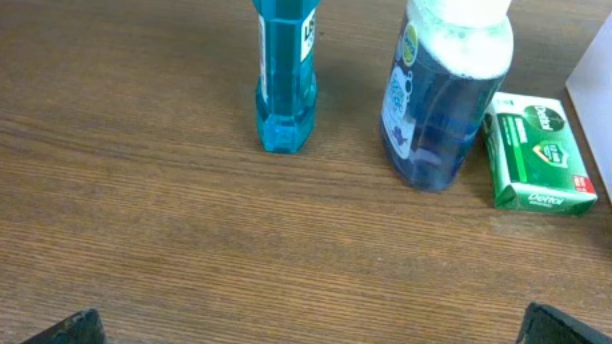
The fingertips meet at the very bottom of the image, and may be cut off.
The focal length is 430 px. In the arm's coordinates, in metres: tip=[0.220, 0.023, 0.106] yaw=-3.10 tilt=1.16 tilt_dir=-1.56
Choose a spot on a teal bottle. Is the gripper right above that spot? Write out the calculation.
Teal bottle: at (287, 46)
Spot straight below the gripper: below the picture
Gap right in the picture: about -0.014 m
Gap up in the picture: about 0.167 m
Picture right, in the arm's axes = (cos(yaw), sin(yaw)) = (cos(-3.10), sin(-3.10)) = (-0.999, -0.042)
Picture up, in the arm's axes = (-sin(yaw), cos(yaw)) = (0.042, -0.999)
Move = gap right * picture right + gap up * picture up = -0.014 * (-0.999, -0.042) + 0.167 * (0.042, -0.999) = (0.021, -0.166) m
New position = tip + move = (0.220, 0.023) + (0.021, -0.166) = (0.241, -0.143) m
Length of the move = sqrt(0.021^2 + (-0.166)^2) = 0.167 m
Lined up (within 0.02 m)? 0.167 >= 0.02, so no
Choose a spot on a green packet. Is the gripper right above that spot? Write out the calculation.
Green packet: at (538, 155)
Spot straight below the gripper: below the picture
Gap right in the picture: about 0.143 m
Gap up in the picture: about 0.149 m
Picture right, in the arm's axes = (cos(yaw), sin(yaw)) = (cos(-3.10), sin(-3.10)) = (-0.999, -0.042)
Picture up, in the arm's axes = (-sin(yaw), cos(yaw)) = (0.042, -0.999)
Move = gap right * picture right + gap up * picture up = 0.143 * (-0.999, -0.042) + 0.149 * (0.042, -0.999) = (-0.137, -0.155) m
New position = tip + move = (0.220, 0.023) + (-0.137, -0.155) = (0.083, -0.132) m
Length of the move = sqrt((-0.137)^2 + (-0.155)^2) = 0.207 m
Lined up (within 0.02 m)? 0.207 >= 0.02, so no
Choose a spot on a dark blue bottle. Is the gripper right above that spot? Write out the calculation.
Dark blue bottle: at (442, 96)
Spot straight below the gripper: below the picture
Gap right in the picture: about 0.068 m
Gap up in the picture: about 0.143 m
Picture right, in the arm's axes = (cos(yaw), sin(yaw)) = (cos(-3.10), sin(-3.10)) = (-0.999, -0.042)
Picture up, in the arm's axes = (-sin(yaw), cos(yaw)) = (0.042, -0.999)
Move = gap right * picture right + gap up * picture up = 0.068 * (-0.999, -0.042) + 0.143 * (0.042, -0.999) = (-0.062, -0.146) m
New position = tip + move = (0.220, 0.023) + (-0.062, -0.146) = (0.158, -0.123) m
Length of the move = sqrt((-0.062)^2 + (-0.146)^2) = 0.159 m
Lined up (within 0.02 m)? 0.159 >= 0.02, so no
